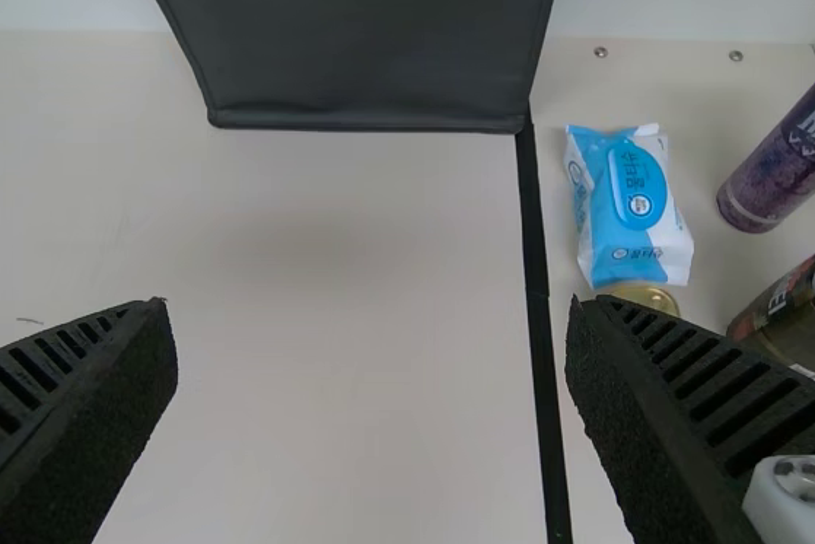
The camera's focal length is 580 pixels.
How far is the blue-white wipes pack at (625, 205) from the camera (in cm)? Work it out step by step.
Real span ≈ 7.7 cm
Edges: (575, 213), (673, 198)
Span in the image = √((673 − 575)² + (213 − 198)²) = 99 px
Depth = focal length × real span / span in the image = 580 × 7.7 / 99 = 45.1 cm
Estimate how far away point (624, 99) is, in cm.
56.5
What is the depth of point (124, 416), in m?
0.09
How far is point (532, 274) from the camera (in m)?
0.48
